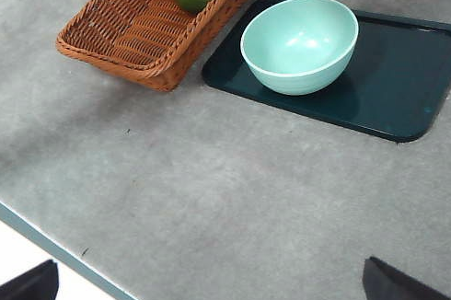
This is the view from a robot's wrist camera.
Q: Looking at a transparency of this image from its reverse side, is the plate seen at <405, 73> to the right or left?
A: left
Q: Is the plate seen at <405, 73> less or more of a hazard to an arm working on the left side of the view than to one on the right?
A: less
